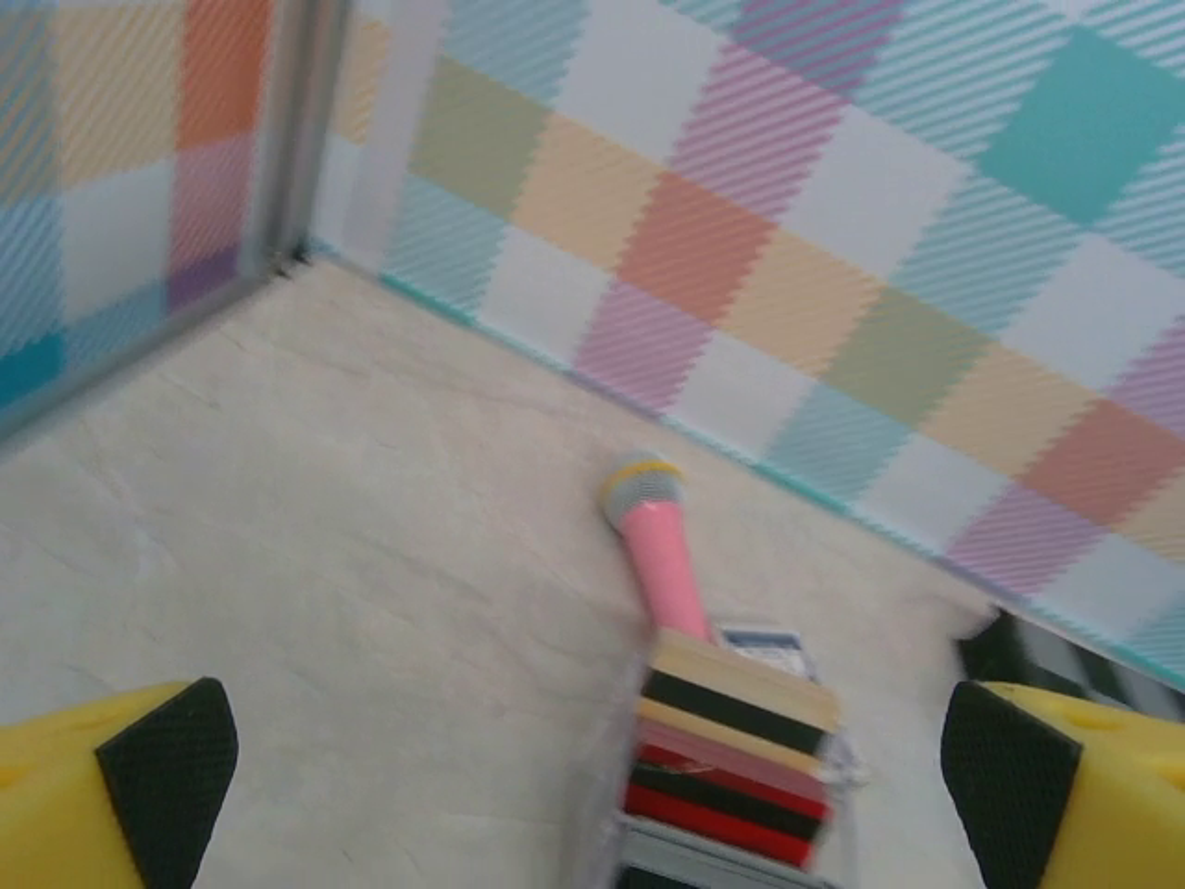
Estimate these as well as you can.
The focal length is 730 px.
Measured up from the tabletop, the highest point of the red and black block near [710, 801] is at 6.2 cm.
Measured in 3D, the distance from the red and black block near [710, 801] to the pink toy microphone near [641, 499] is 18.6 cm.
